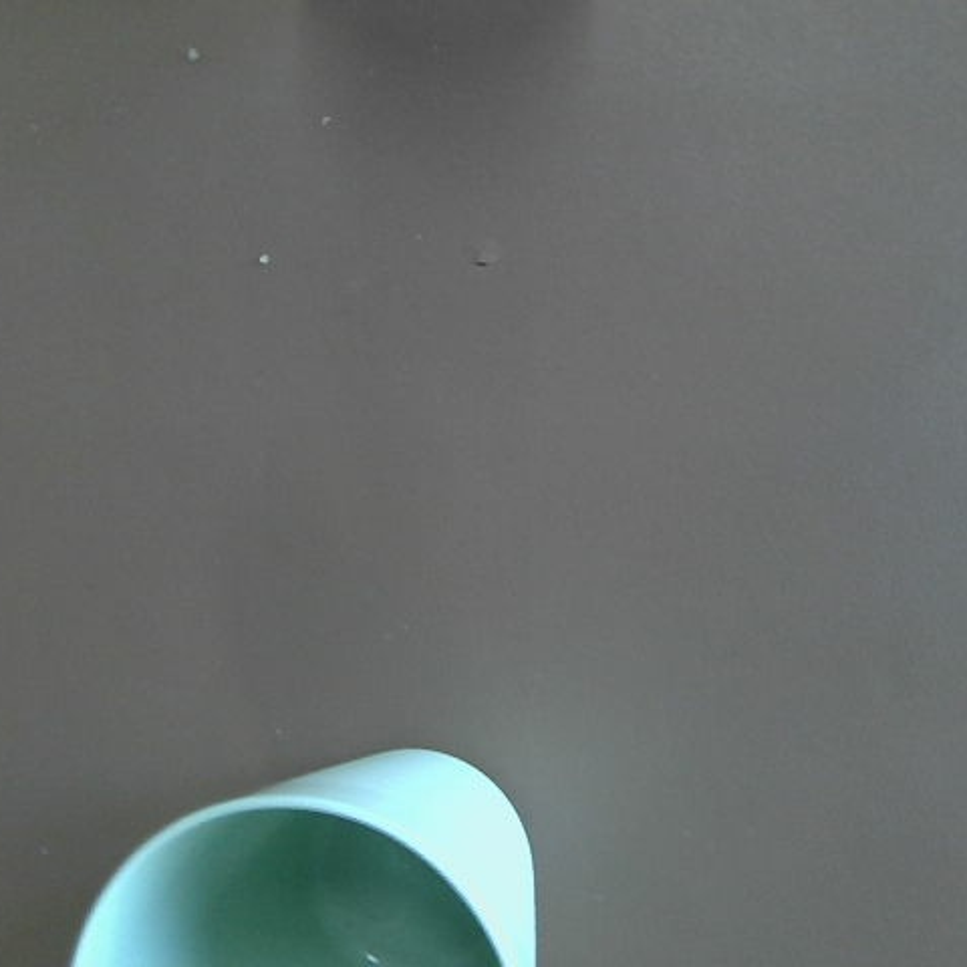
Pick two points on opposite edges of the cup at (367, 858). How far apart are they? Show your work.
Physical span ≈ 8.9 cm
Endpoints: (129, 858), (530, 858)
Span in pixels = 530 − 129 = 401 px
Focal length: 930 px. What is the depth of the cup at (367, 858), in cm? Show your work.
Distance = focal length × physical span / span in pixels = 930 × 8.9 / 401 = 20.6 cm
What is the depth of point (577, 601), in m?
0.23
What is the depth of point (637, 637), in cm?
22.5
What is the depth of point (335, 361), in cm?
23.9
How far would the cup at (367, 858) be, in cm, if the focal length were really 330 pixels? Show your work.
Distance = focal length × physical span / span in pixels = 330 × 8.9 / 401 = 7.3 cm
